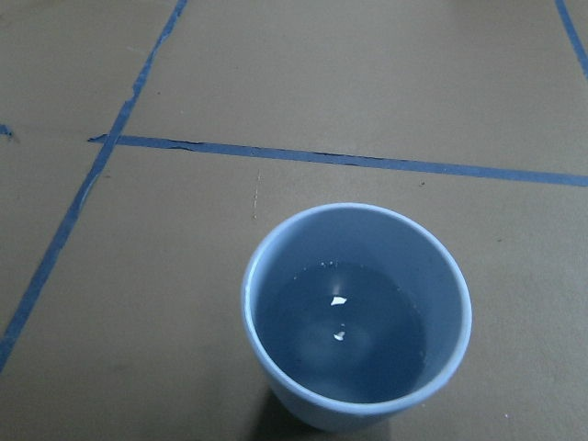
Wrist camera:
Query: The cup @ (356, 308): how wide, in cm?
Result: 7.8 cm
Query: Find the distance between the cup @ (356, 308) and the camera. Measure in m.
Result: 0.214 m
